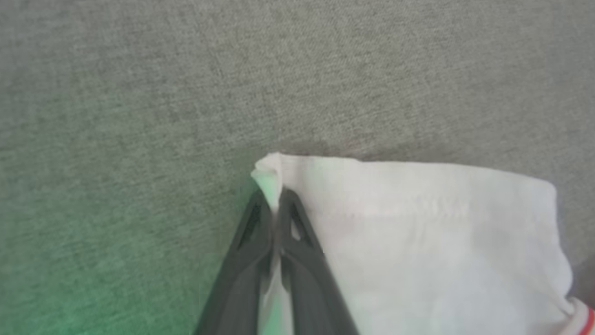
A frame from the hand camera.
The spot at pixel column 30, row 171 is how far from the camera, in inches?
around 3.2 inches
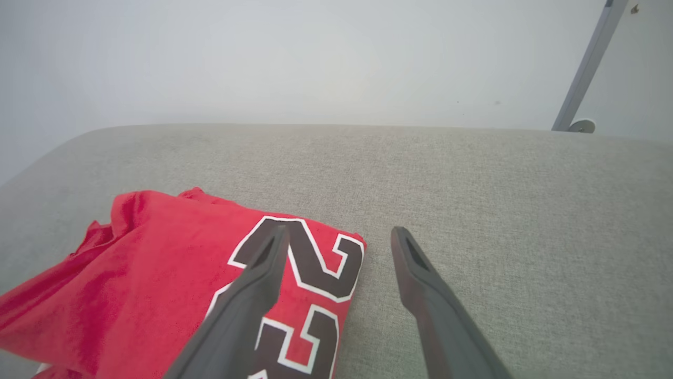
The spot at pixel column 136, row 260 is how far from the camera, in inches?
around 6.7 inches
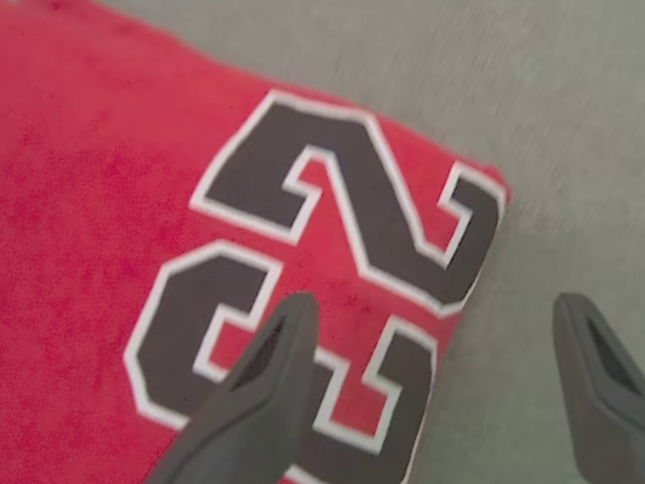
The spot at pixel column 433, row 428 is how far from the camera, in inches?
around 7.1 inches
